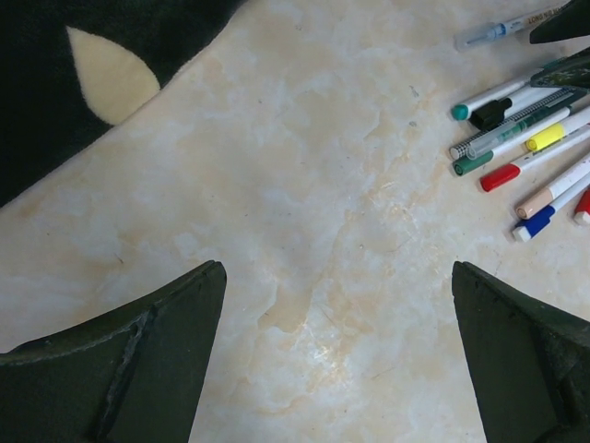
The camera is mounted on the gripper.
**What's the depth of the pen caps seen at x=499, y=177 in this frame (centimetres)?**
29.6

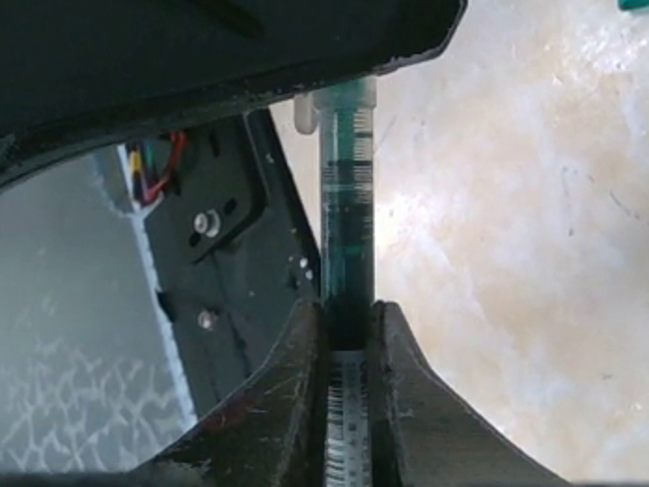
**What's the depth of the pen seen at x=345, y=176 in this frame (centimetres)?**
14.2

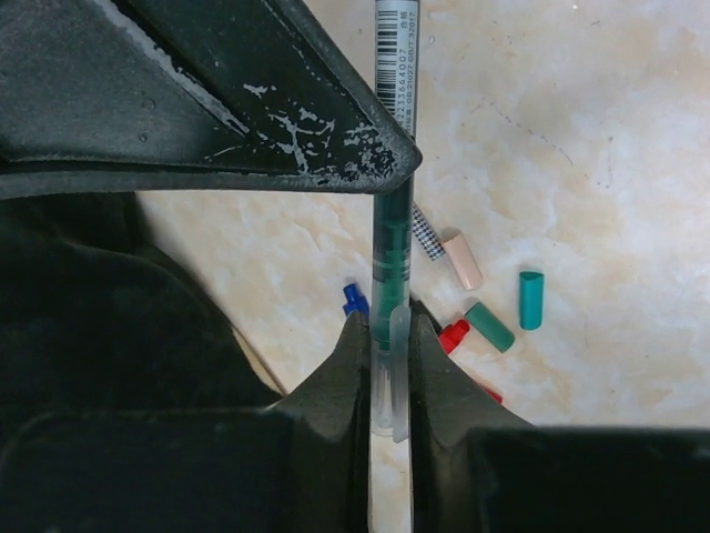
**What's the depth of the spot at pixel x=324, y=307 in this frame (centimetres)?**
33.9

